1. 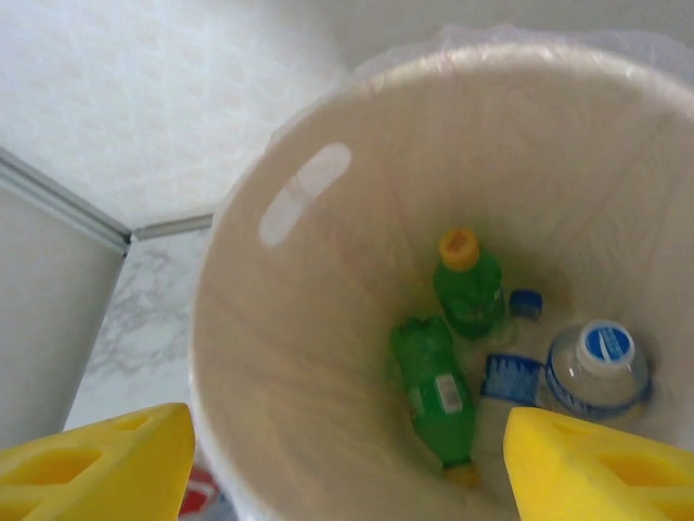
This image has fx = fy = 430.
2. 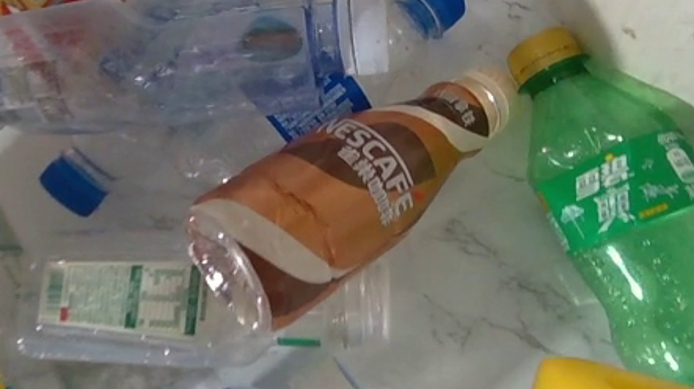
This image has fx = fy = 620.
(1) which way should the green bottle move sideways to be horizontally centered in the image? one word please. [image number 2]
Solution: left
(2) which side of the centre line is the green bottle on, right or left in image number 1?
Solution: right
